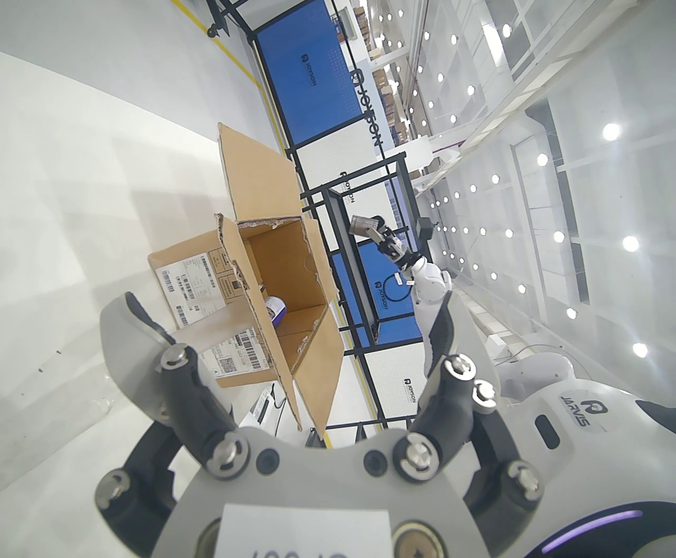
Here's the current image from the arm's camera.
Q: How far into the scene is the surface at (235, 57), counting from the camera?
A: 8.2 feet
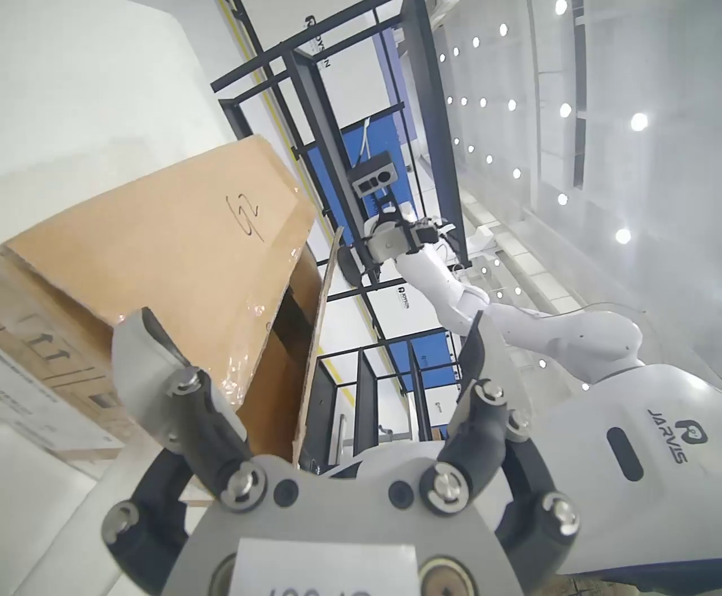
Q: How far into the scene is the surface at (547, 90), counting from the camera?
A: 11.8 feet
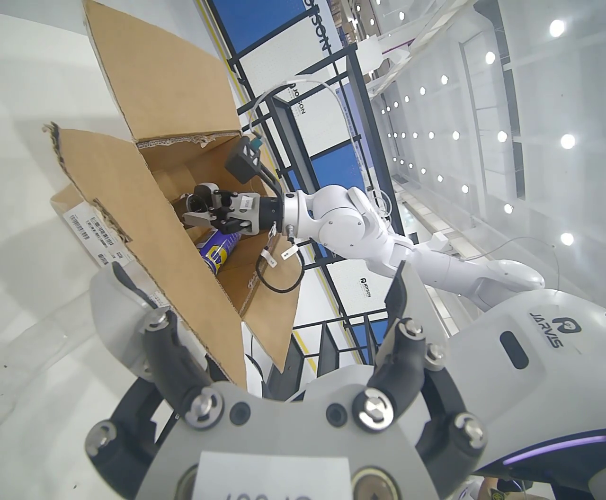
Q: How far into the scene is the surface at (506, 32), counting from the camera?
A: 9.0 feet
